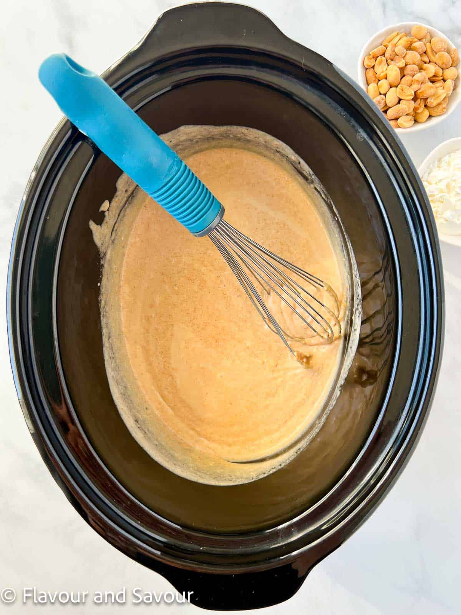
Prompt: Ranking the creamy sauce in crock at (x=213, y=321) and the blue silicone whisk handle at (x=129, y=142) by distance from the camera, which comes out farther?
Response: The creamy sauce in crock, by depth.

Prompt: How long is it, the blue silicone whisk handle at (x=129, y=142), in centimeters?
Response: That's around 11.6 cm.

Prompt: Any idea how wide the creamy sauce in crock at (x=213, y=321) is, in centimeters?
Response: roughly 18.1 cm

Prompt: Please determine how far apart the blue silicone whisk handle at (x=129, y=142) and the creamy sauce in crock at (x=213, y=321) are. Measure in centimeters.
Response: Estimated: 20.2 cm.

